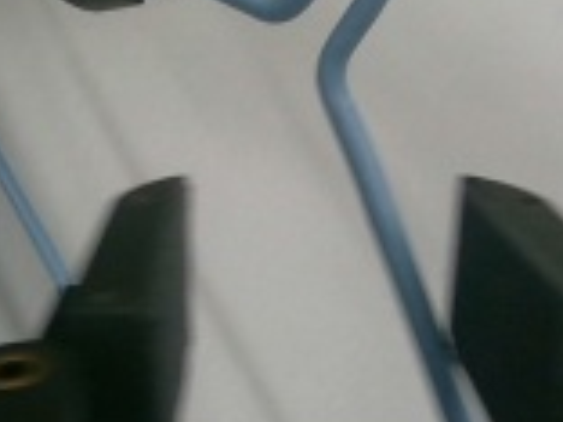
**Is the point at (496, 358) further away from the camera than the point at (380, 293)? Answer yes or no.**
no

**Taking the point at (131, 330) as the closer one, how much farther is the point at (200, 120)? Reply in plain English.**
The extra depth of the point at (200, 120) over the point at (131, 330) is 223 millimetres.

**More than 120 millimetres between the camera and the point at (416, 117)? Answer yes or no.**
yes

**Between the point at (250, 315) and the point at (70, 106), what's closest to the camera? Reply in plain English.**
Between the point at (250, 315) and the point at (70, 106), the one that comes first in depth is the point at (250, 315).

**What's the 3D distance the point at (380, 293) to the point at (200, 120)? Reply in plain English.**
In the real scene, the point at (380, 293) and the point at (200, 120) are separated by 95 millimetres, point to point.

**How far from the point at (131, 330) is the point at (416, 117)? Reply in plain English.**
Straight-line distance, the point at (416, 117) to the point at (131, 330): 242 millimetres.

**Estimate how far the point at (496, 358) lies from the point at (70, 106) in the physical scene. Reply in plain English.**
Measured in 3D, the distance from the point at (70, 106) to the point at (496, 358) is 240 millimetres.

